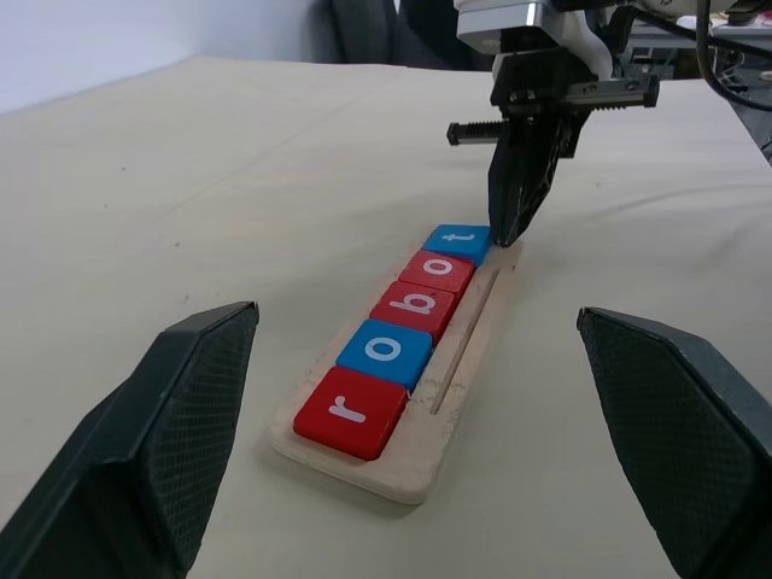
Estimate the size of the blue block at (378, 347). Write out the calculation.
Real span ≈ 3.2 cm
Edges: (352, 338), (425, 364)
Span in pixels = √((425 − 352)² + (364 − 338)²) = 77 px
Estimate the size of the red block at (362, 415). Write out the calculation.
Real span ≈ 3.2 cm
Edges: (311, 395), (393, 427)
Span in pixels = √((393 − 311)² + (427 − 395)²) = 88 px
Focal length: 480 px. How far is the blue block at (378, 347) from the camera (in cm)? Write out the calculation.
Depth = focal length × real span / span in pixels = 480 × 3.2 / 77 = 19.9 cm
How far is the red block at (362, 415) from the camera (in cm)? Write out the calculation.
Depth = focal length × real span / span in pixels = 480 × 3.2 / 88 = 17.5 cm
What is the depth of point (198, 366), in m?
0.071
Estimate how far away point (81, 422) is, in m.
0.061
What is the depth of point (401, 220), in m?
0.314
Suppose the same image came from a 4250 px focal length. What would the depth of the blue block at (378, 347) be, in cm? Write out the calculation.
Depth = focal length × real span / span in pixels = 4250 × 3.2 / 77 = 176.6 cm
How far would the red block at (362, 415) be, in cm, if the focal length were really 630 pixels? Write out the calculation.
Depth = focal length × real span / span in pixels = 630 × 3.2 / 88 = 22.9 cm
